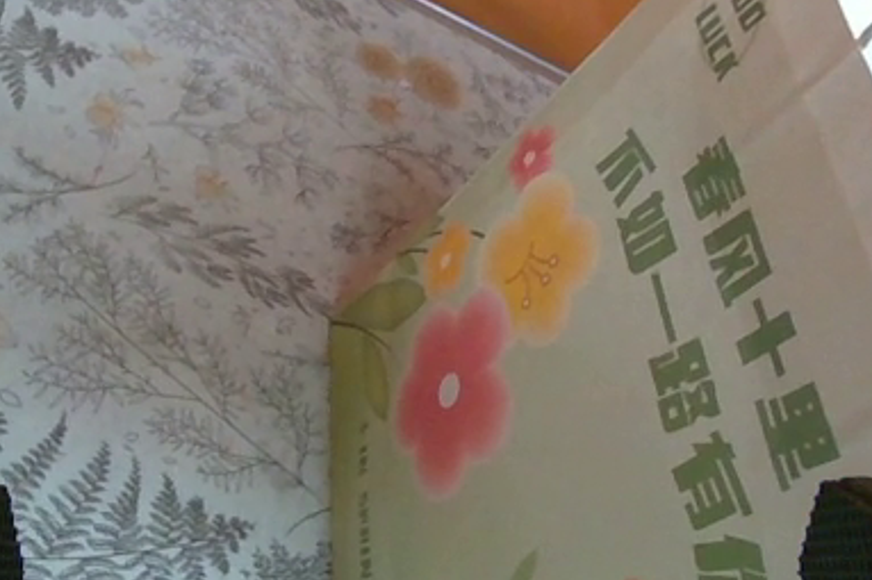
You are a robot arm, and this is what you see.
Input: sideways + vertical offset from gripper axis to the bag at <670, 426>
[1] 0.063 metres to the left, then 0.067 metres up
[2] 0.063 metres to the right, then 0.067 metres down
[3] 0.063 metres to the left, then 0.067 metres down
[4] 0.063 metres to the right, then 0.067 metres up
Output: [2] 0.063 metres to the right, then 0.067 metres down
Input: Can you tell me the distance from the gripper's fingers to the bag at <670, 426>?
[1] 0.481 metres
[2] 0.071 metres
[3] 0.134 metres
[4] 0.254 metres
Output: [3] 0.134 metres
